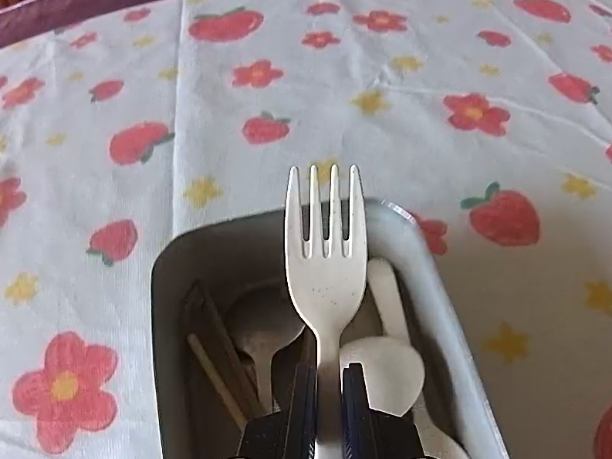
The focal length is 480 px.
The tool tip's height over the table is 93 millimeters.
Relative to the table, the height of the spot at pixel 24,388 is 0 millimeters.
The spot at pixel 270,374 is 15 millimeters above the table.
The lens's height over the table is 219 millimeters.
